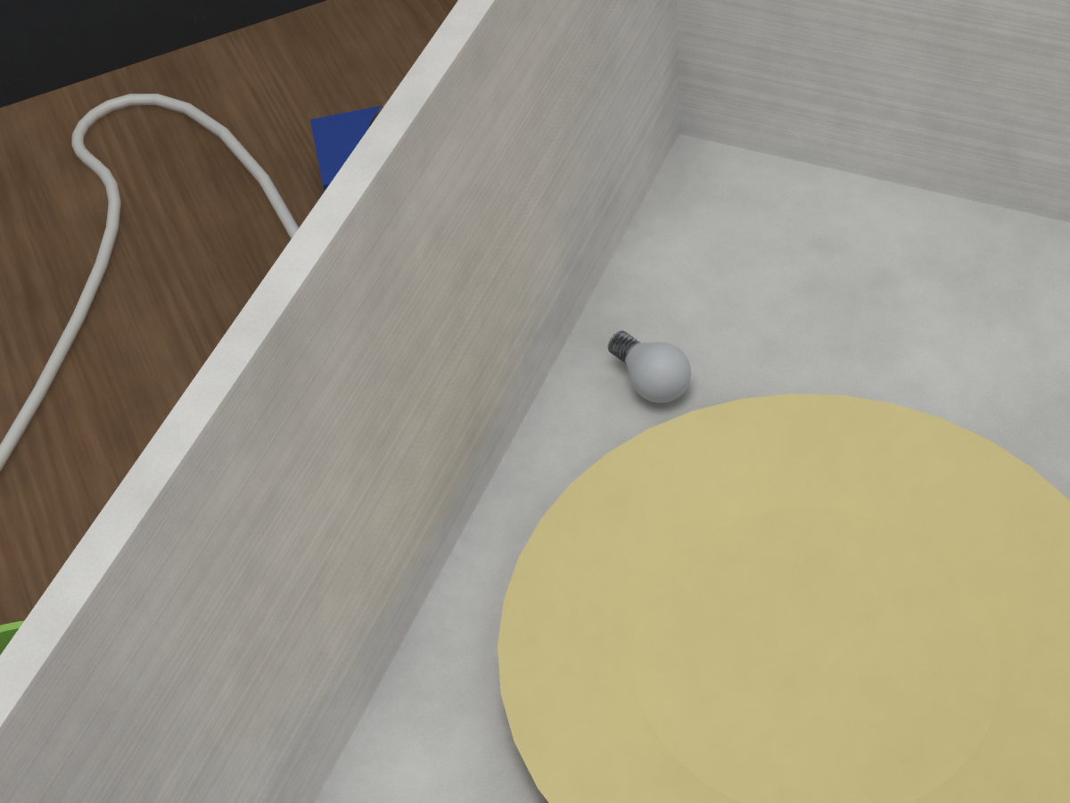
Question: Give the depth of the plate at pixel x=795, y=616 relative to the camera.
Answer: 72.8 cm

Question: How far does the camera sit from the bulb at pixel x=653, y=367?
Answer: 79.0 cm

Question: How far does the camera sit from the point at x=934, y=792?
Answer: 67.3 cm

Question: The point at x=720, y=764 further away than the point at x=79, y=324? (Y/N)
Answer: N

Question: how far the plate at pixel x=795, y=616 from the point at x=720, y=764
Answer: 7.3 cm

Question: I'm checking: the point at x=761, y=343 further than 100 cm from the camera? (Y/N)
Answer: N

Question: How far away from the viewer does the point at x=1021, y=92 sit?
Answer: 81.7 cm

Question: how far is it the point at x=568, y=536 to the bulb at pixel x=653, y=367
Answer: 9.0 cm

